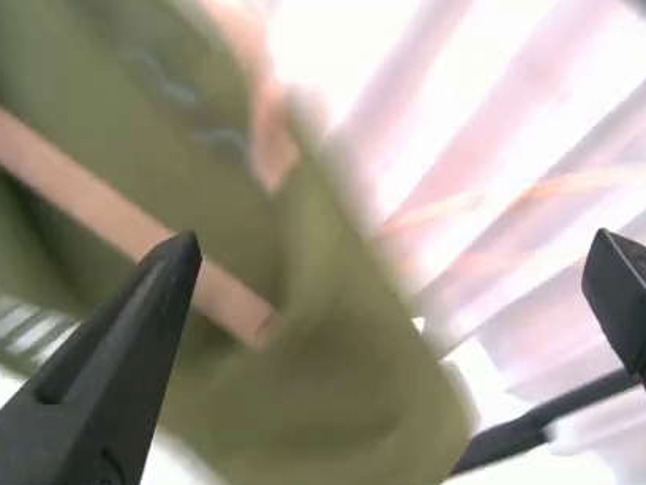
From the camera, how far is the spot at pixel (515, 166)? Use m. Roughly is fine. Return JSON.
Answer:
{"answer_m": 1.11}
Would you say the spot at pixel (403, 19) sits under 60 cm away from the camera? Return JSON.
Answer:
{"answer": false}
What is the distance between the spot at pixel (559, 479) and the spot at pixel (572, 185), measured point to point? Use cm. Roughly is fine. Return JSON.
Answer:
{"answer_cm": 87}
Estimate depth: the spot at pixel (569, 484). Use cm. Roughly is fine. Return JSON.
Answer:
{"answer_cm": 139}
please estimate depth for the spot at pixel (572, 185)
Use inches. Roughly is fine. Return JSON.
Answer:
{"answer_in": 41}
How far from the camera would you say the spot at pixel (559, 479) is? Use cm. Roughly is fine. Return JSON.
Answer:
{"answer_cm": 138}
